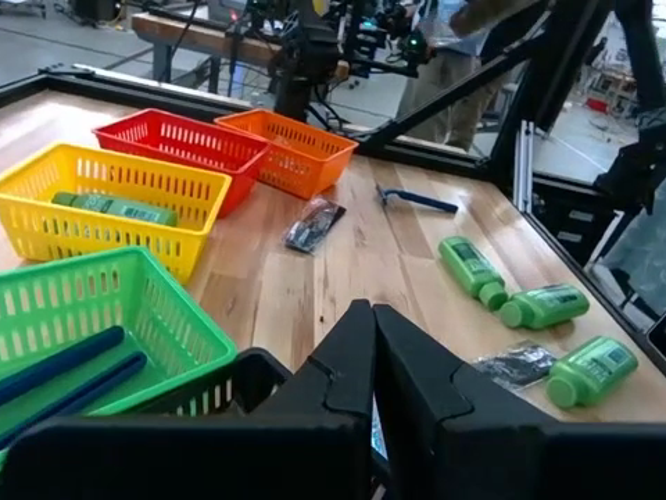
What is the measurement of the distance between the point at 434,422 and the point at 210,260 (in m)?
0.39

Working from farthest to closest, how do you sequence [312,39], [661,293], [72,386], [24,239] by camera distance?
[661,293] → [312,39] → [24,239] → [72,386]

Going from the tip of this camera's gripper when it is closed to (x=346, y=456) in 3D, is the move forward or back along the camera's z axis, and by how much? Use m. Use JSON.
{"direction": "back", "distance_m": 0.075}

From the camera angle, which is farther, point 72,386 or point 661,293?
point 661,293

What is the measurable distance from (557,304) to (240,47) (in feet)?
6.11

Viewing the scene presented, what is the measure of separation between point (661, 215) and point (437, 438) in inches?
135.35

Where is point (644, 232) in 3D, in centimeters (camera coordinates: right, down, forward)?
(205.0, -11.4, 295.1)

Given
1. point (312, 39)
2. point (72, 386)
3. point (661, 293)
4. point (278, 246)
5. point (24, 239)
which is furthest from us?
point (661, 293)

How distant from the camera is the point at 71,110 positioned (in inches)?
27.42

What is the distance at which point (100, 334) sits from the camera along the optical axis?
30.6cm

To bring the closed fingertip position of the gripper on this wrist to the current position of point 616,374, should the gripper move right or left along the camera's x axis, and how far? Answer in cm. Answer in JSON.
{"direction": "right", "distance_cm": 22.5}

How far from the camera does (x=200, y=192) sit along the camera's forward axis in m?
0.45

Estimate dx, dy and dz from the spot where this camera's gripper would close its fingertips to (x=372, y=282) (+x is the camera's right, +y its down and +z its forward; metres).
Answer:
(0.030, 0.013, 0.344)

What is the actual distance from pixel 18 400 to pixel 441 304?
348 mm

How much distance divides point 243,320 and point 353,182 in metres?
0.39

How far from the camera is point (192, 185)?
450 mm

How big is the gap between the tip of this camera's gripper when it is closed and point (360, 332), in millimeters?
23

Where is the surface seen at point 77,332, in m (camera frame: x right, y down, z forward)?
(-0.174, 0.056, 0.301)

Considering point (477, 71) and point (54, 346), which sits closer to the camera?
point (54, 346)

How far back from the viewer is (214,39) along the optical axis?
6.286 ft

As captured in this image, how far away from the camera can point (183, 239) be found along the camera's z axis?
1.158 ft

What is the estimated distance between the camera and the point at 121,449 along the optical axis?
3.4cm

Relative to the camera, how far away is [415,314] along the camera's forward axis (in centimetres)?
41.8

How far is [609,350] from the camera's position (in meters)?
0.38

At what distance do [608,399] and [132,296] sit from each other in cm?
39.1

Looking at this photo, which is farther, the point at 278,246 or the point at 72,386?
the point at 278,246

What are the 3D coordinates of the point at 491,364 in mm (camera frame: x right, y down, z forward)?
(133, 96, 376)
